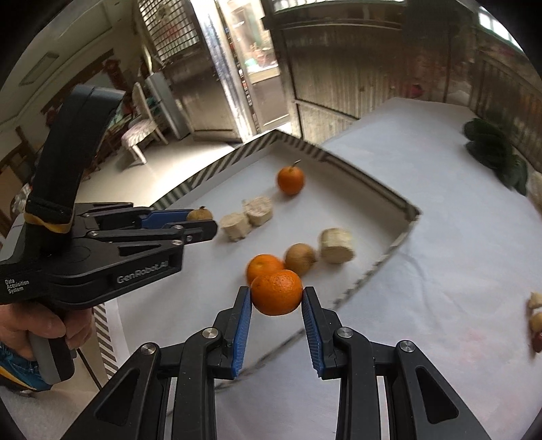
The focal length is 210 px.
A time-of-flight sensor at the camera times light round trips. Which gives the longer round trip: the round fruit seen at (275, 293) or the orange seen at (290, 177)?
the orange
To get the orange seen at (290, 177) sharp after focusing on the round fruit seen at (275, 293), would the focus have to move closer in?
no
